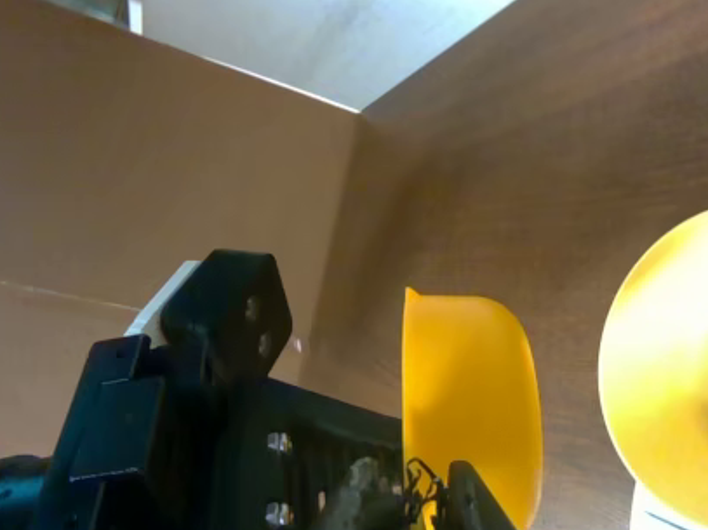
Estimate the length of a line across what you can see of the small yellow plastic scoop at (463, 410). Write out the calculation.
Actual span ~ 2.9 cm
Endpoints: (404, 410), (540, 410)
Span in pixels = 540 - 404 = 136 px
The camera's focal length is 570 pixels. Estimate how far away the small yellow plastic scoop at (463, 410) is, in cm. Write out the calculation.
Depth = focal length * actual span / span in pixels = 570 * 2.9 / 136 = 12.2 cm
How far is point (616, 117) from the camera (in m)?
0.41
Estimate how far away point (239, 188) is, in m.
0.92
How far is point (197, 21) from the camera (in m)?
0.78
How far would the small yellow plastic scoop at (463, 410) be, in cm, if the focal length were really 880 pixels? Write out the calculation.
Depth = focal length * actual span / span in pixels = 880 * 2.9 / 136 = 18.8 cm
